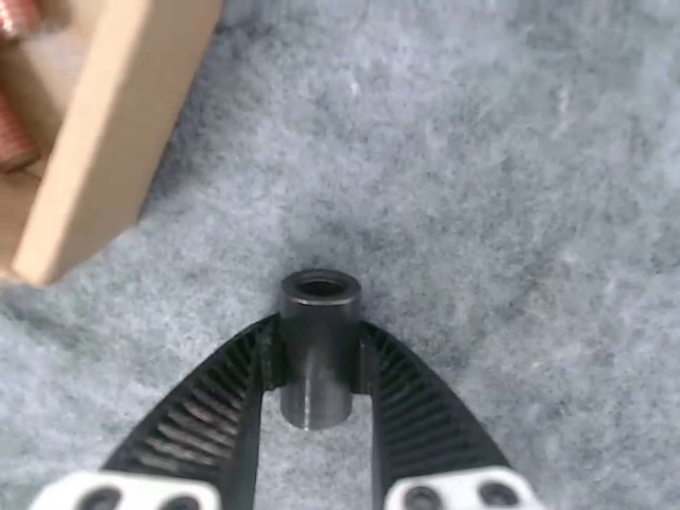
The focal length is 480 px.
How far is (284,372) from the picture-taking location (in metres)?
0.112

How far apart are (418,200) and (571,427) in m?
0.075

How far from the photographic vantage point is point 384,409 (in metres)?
0.093

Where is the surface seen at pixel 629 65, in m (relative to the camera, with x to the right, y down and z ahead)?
(0.062, -0.043, 0.107)

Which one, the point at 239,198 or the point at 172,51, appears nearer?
the point at 172,51

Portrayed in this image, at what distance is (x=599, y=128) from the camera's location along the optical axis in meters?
0.111

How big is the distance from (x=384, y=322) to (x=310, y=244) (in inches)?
1.07

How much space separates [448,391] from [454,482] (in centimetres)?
2.3

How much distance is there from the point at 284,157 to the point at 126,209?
36 mm

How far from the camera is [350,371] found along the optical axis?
0.365ft

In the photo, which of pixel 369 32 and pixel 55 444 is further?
pixel 55 444

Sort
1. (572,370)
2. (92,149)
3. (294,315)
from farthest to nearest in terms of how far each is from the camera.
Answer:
(572,370) > (294,315) > (92,149)

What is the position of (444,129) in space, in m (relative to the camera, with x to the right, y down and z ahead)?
(0.022, -0.029, 0.110)

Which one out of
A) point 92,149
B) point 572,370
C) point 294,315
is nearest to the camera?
point 92,149

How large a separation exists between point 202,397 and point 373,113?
0.071 m

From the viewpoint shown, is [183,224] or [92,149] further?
[183,224]

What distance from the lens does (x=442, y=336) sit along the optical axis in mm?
123

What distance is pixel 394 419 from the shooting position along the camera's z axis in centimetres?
9.1

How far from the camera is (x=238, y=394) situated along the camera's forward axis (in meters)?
0.096

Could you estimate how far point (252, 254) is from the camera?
117 mm

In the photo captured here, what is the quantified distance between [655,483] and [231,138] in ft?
0.483

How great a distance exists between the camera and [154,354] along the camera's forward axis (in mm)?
122

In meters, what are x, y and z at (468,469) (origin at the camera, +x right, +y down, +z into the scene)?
(0.020, 0.036, 0.080)
